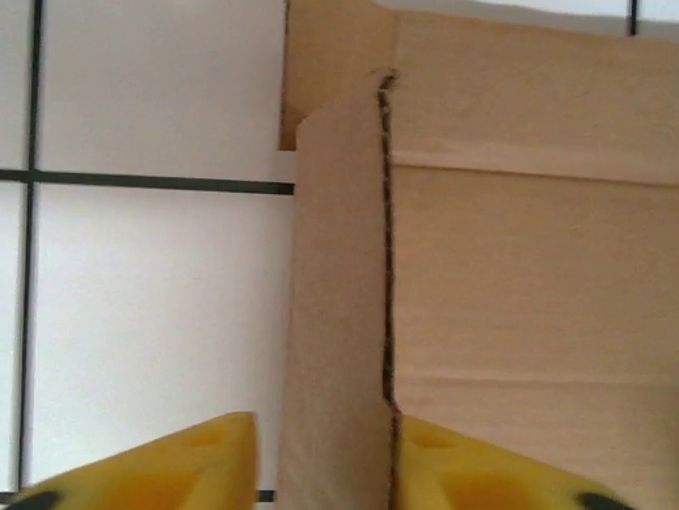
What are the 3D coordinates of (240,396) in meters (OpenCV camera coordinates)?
(-0.032, 0.046, 0.167)

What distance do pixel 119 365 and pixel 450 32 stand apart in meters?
0.155

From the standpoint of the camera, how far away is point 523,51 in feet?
0.592

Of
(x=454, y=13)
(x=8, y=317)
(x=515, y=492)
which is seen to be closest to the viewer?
(x=515, y=492)

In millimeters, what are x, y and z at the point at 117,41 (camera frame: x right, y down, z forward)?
(-70, -68, 159)

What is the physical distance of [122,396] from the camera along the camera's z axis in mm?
161

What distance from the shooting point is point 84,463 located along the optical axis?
0.160m

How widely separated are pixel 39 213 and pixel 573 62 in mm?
185

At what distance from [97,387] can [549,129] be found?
17.3 centimetres

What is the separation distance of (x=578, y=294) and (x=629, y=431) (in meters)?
0.053

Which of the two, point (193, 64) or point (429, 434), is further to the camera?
point (193, 64)

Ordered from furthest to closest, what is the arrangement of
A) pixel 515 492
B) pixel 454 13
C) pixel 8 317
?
pixel 454 13 → pixel 8 317 → pixel 515 492

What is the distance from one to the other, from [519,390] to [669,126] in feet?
0.354

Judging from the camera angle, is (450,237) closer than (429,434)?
No

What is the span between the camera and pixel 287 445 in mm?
167

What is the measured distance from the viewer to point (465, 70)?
0.177 meters

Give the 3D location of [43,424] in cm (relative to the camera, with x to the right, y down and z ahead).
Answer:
(-9.3, 5.3, 15.7)

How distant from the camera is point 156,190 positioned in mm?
162

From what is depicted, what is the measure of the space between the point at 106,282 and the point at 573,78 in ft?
0.564

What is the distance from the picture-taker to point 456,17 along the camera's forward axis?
0.177 m

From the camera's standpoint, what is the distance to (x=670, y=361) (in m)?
0.191

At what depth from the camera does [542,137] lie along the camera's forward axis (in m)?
0.182
